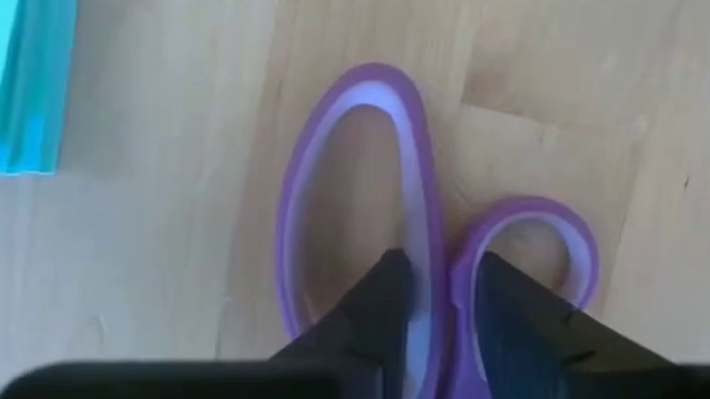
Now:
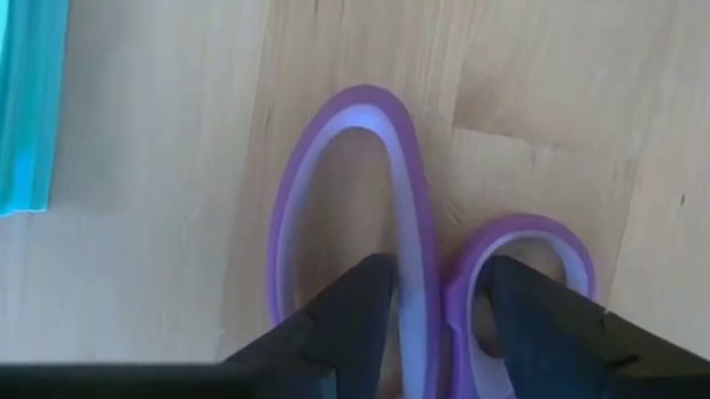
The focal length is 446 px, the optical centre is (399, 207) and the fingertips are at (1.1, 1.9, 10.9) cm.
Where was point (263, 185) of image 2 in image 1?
[269, 156]
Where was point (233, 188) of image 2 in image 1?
[240, 158]
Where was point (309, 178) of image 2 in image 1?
[319, 152]
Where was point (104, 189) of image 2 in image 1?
[111, 154]
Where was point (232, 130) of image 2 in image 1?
[241, 102]
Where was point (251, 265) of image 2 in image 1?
[254, 236]
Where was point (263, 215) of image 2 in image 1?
[267, 186]
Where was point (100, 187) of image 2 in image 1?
[106, 151]
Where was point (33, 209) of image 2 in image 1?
[41, 171]
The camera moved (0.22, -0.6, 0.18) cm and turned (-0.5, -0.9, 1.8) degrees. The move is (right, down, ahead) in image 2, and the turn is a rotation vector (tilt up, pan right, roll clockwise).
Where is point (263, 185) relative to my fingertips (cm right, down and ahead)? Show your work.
In image 1: (269, 156)
Lens distortion: small
With the camera's turn undone = (269, 156) rotated by (0.5, 0.9, -1.8) degrees = (275, 156)
Disparity in y = 156 - 185 = -29 px
Pixels from centre = 156 - 207 = -51 px
Depth = (focal length * move down - pixels from centre * move ahead) / disparity = (446 * (-0.6) - (-51) * 0.18) / (-29) = (-267.6 - (-9.18)) / (-29) = -258.42 / (-29) = 8.9 cm
Right of the camera = (x - centre x) * depth / focal length = (263 - 399) * 8.9 / 446 = -2.7 cm
Down from the camera = (y - centre y) * depth / focal length = (185 - 207) * 8.9 / 446 = -0.4 cm
From the fingertips = (right, down, depth) - fingertips = (-2.7, -0.4, 8.9) - (1.1, 1.9, 10.9) = (-3.8, -2.3, -2.0) cm
Between the fingers? no
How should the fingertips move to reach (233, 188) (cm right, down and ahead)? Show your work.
In image 1: (240, 158)
Lens distortion: small
With the camera's turn undone = (240, 158) rotated by (0.5, 0.9, -1.8) degrees = (246, 159)
Disparity in y = 159 - 188 = -29 px
Pixels from centre = 159 - 207 = -48 px
Depth = (focal length * move down - pixels from centre * move ahead) / disparity = (446 * (-0.6) - (-48) * 0.18) / (-29) = (-267.6 - (-8.64)) / (-29) = -258.96 / (-29) = 8.9 cm
Right of the camera = (x - centre x) * depth / focal length = (233 - 399) * 8.9 / 446 = -3.3 cm
Down from the camera = (y - centre y) * depth / focal length = (188 - 207) * 8.9 / 446 = -0.4 cm
From the fingertips = (right, down, depth) - fingertips = (-3.3, -0.4, 8.9) - (1.1, 1.9, 10.9) = (-4.4, -2.3, -2.0) cm
Between the fingers? no
